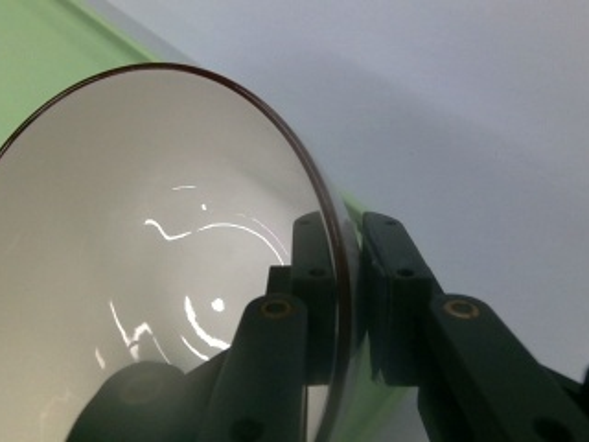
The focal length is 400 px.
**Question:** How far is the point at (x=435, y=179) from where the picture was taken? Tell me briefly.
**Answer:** It's about 144 millimetres away.

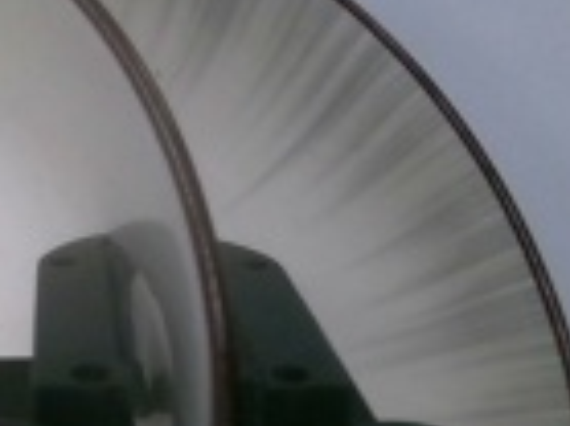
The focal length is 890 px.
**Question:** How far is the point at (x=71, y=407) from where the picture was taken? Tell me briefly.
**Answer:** It's about 72 millimetres away.

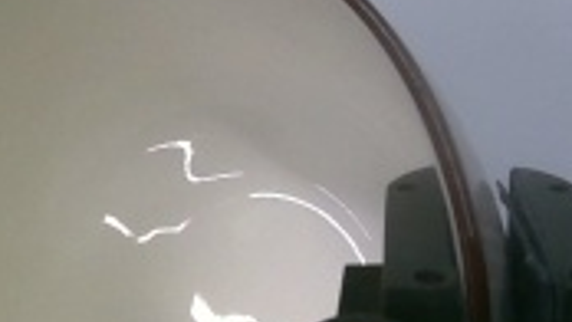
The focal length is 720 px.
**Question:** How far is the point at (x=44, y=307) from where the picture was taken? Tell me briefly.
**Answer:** It's about 149 millimetres away.

